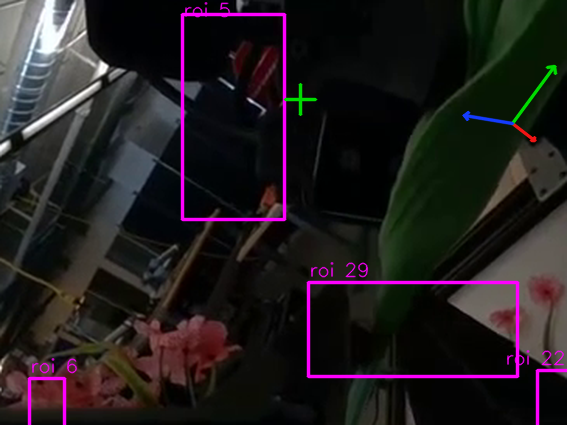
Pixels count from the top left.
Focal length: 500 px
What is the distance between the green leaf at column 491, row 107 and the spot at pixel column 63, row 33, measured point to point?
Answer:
14.9 ft
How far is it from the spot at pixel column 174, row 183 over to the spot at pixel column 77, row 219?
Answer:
3.5 ft
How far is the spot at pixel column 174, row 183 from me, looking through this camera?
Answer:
16.0 ft
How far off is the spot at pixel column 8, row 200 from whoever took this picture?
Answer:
16.5 ft
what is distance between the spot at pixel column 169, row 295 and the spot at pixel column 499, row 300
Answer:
10.6 ft
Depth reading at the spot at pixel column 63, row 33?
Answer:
13.3 ft
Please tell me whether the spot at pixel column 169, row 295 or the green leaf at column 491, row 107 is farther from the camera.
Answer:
The spot at pixel column 169, row 295
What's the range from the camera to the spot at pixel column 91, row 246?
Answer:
16.8 ft
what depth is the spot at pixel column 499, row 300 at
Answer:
1.9 ft
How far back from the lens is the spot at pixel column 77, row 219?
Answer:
16.8 ft
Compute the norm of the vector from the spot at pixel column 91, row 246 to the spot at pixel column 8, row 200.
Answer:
2.8 ft
